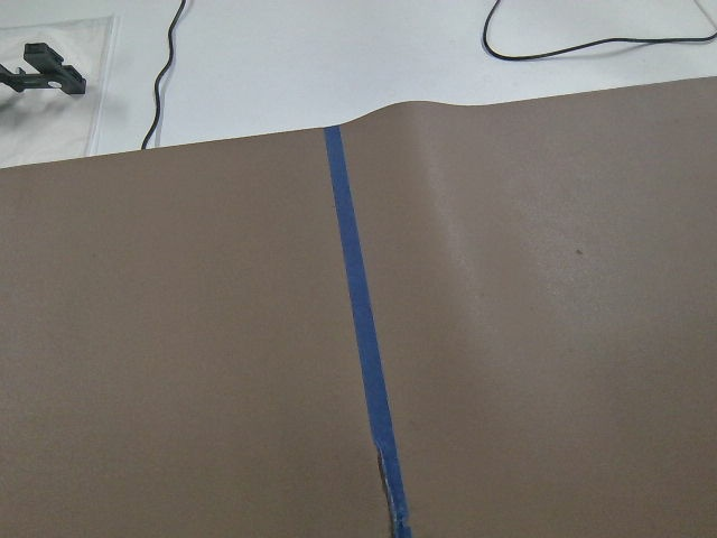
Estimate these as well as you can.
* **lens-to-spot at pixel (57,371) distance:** 26 cm.
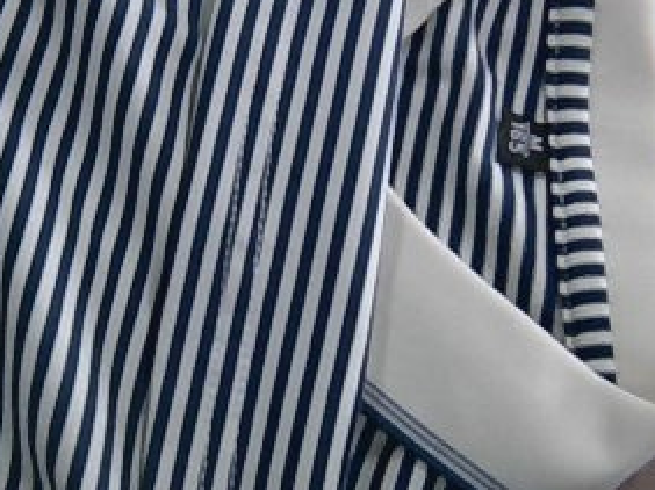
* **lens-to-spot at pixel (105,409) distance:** 23 cm.
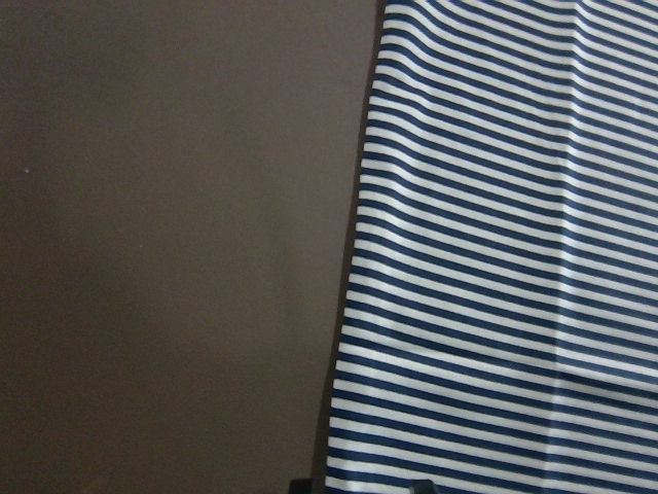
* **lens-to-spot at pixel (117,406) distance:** 16 cm.
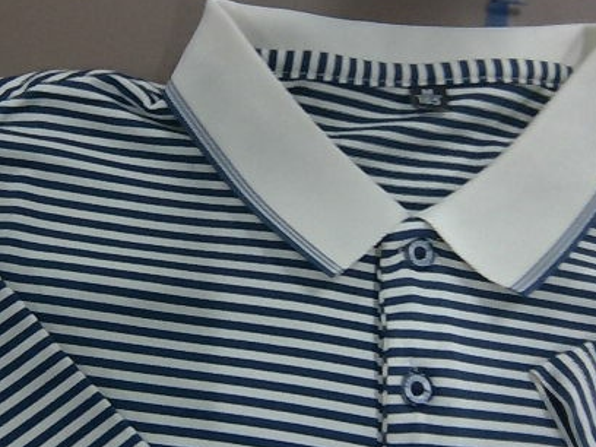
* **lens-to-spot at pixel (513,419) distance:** 24 cm.
